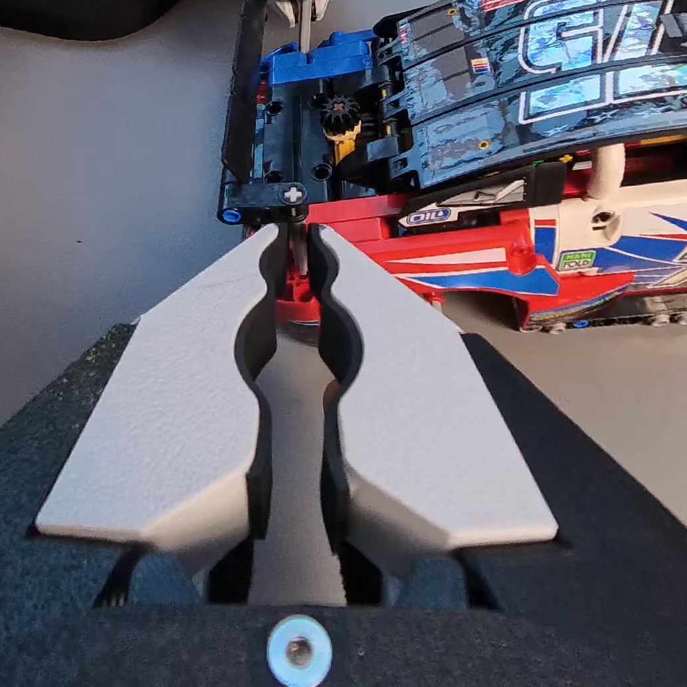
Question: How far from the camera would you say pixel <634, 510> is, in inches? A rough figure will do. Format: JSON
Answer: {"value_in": 3}

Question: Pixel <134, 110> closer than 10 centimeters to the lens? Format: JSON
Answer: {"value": false}

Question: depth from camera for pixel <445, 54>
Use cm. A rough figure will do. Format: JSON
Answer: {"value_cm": 16}

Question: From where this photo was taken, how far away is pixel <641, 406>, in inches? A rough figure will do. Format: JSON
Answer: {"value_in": 7}

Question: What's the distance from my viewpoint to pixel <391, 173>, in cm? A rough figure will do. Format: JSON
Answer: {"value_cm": 16}

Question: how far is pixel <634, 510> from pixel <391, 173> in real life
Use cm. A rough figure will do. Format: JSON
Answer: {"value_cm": 12}

